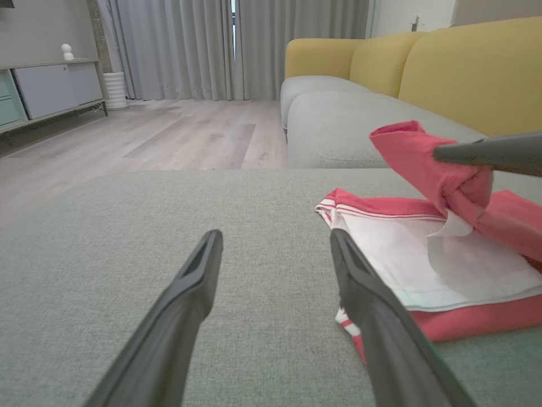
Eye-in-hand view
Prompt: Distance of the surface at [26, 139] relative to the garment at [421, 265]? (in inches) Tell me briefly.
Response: Measured in 3D, the distance from the garment at [421, 265] to the surface at [26, 139] is 104.1 in.

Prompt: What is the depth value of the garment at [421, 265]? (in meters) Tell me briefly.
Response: Measured from the camera, the garment at [421, 265] is 0.220 m away.

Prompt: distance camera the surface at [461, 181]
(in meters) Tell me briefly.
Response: The surface at [461, 181] has a depth from the camera of 0.183 m.

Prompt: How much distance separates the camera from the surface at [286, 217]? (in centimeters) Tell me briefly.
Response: Seen from the camera, the surface at [286, 217] lies at a depth of 30.9 cm.

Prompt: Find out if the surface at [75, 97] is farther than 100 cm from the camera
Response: yes

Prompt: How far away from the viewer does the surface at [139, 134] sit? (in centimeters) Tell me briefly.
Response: From the lens, the surface at [139, 134] is about 208.9 cm away.

